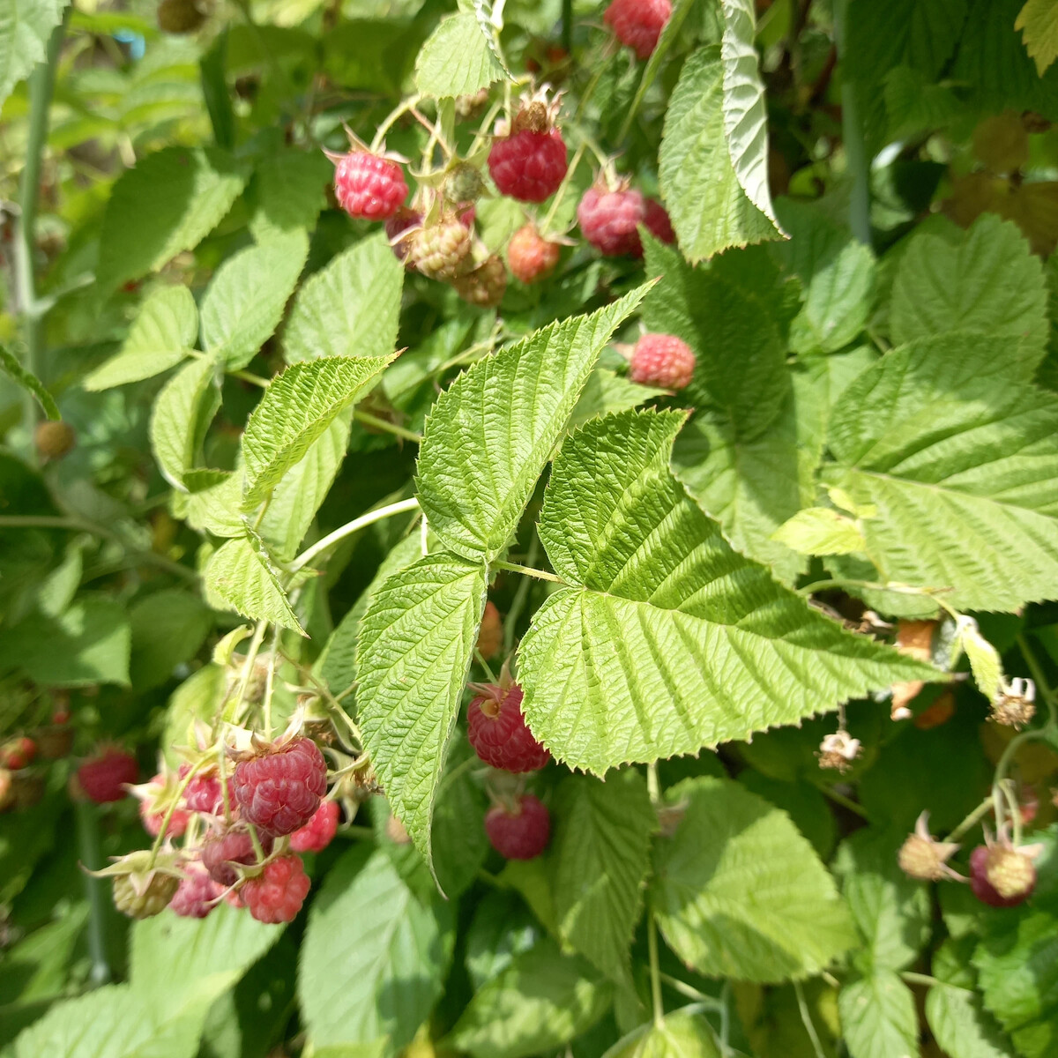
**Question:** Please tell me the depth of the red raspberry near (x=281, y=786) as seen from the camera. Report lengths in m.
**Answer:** 0.214 m

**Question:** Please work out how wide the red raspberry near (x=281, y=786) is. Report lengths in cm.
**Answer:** 1.9 cm

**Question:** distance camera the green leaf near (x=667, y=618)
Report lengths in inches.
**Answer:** 8.4 in

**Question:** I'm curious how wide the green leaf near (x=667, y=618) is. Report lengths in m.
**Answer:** 0.060 m

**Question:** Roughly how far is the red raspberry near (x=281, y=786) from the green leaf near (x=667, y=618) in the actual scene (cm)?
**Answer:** 7.8 cm

